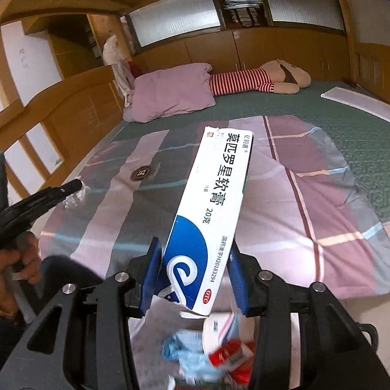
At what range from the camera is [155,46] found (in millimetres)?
1168

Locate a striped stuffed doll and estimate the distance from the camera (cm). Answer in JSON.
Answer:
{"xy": [257, 78], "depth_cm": 94.5}

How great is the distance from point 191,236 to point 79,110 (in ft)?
3.365

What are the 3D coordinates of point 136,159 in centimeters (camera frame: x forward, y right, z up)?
(67.9, -22.3, 13.7)

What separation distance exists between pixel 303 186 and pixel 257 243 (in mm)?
178

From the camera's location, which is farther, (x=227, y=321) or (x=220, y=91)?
(x=220, y=91)

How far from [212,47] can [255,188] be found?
4.389 ft

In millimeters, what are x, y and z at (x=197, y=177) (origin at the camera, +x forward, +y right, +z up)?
(122, 1, 11)

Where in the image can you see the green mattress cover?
(362,144)

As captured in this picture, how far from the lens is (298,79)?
85.8 cm

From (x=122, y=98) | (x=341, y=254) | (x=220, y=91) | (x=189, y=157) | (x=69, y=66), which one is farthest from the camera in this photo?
(x=69, y=66)

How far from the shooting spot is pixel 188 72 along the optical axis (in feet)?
3.241

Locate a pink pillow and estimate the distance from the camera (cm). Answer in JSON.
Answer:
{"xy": [172, 90], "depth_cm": 95.8}

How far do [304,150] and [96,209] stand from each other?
655mm

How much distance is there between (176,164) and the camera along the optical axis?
57.3 cm

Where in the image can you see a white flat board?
(359,103)

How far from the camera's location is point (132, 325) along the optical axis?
0.232 meters

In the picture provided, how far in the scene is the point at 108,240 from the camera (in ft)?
1.351

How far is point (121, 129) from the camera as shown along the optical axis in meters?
1.103

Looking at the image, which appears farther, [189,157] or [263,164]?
[189,157]

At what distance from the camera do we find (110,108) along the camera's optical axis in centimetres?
102.8
